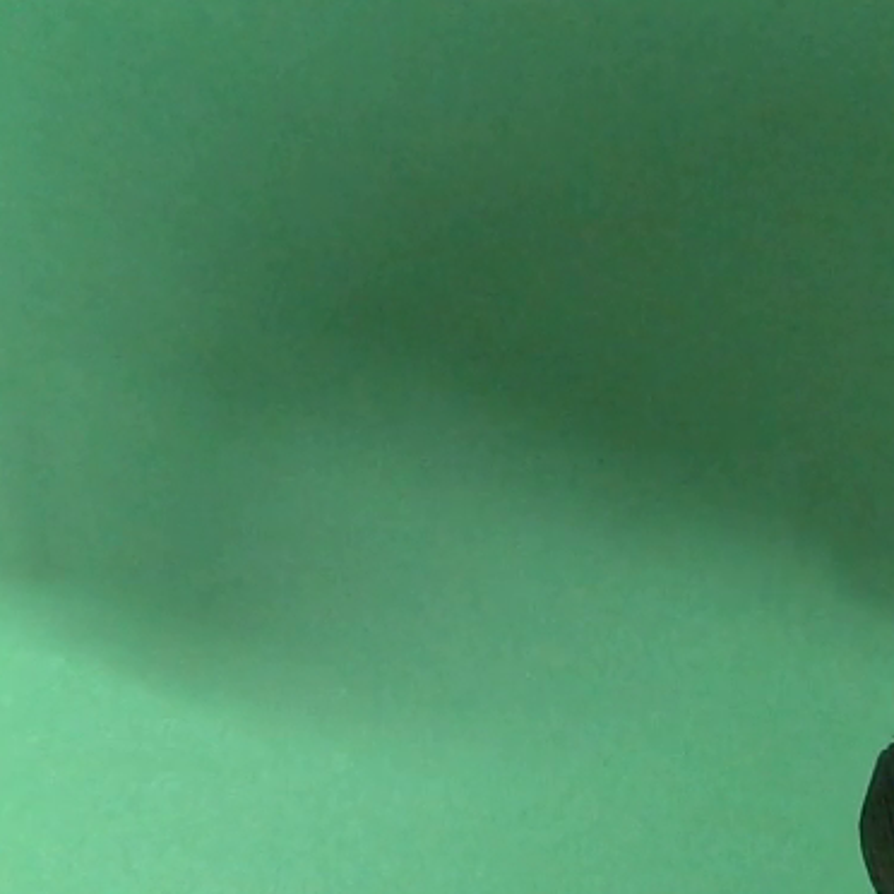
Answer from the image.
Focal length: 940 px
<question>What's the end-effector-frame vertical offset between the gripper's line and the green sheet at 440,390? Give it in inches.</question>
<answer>Up 1.2 inches</answer>
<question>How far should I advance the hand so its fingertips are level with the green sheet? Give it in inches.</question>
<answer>About 1.3 inches</answer>
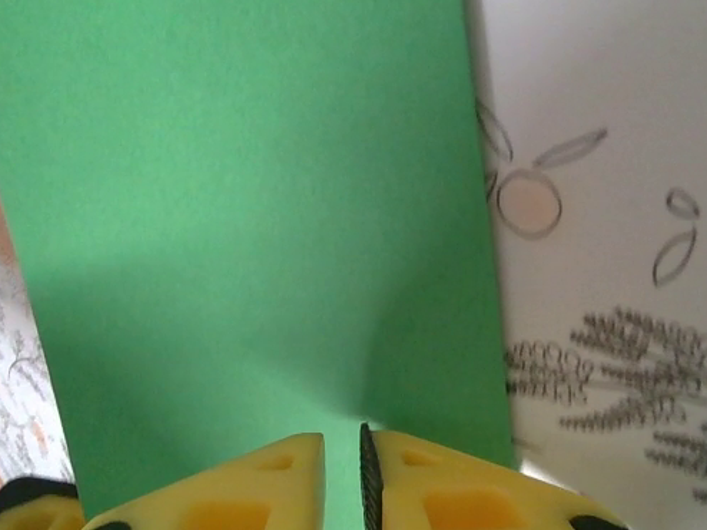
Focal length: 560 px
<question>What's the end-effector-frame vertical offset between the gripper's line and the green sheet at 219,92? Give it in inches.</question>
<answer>Up 2.2 inches</answer>
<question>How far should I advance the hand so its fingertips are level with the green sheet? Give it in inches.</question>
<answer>About 1.1 inches</answer>
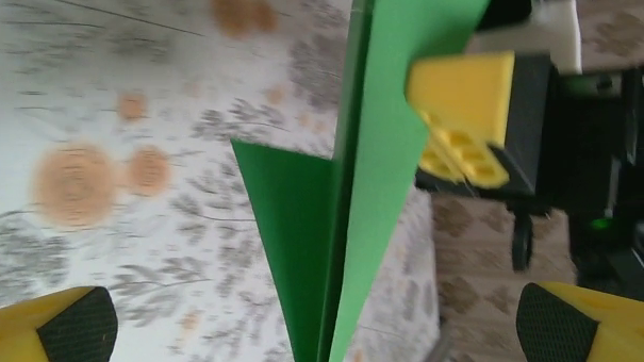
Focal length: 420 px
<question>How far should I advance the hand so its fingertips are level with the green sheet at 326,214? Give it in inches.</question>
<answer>About 1.7 inches</answer>
